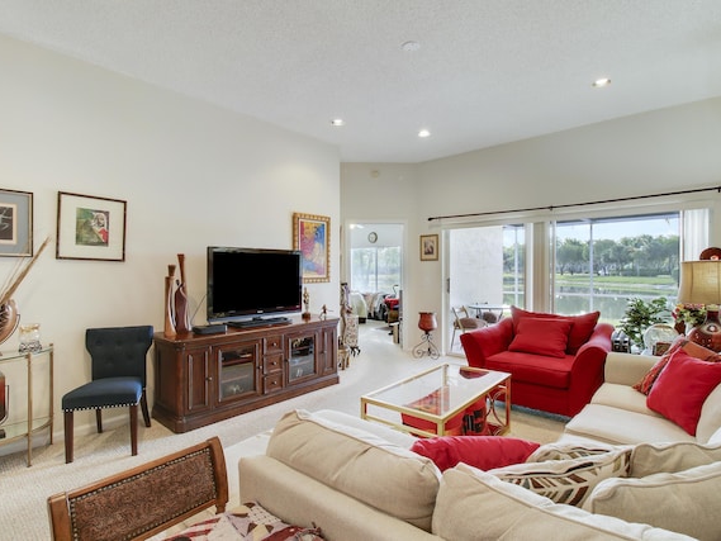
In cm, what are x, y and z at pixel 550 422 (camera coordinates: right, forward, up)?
(164, 330, -131)

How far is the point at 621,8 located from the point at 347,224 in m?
4.12

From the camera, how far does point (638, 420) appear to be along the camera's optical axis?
2195 millimetres

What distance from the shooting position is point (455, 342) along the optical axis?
5927 millimetres

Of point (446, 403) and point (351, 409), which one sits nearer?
point (446, 403)

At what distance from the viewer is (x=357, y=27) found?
260 cm

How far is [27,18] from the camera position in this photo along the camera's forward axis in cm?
251

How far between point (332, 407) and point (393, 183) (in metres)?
3.62

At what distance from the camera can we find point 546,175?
4739 millimetres

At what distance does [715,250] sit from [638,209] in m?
0.78

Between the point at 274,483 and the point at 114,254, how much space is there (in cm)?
283

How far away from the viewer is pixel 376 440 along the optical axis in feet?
3.77

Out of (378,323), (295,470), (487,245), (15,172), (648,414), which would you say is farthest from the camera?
(378,323)

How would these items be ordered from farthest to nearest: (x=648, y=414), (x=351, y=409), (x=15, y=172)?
(x=351, y=409), (x=15, y=172), (x=648, y=414)

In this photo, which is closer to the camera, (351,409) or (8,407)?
(8,407)

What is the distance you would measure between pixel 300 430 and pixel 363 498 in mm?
337

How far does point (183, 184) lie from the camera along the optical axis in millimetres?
3632

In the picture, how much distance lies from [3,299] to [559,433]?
4.18 metres

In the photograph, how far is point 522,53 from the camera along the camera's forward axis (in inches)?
115

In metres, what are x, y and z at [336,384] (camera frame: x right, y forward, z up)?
(-0.28, 4.37, -1.31)

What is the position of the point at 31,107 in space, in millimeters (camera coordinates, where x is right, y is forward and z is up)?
(-2437, 2802, 1209)

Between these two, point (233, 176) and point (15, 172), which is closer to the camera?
point (15, 172)

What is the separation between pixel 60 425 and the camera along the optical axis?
9.66 ft
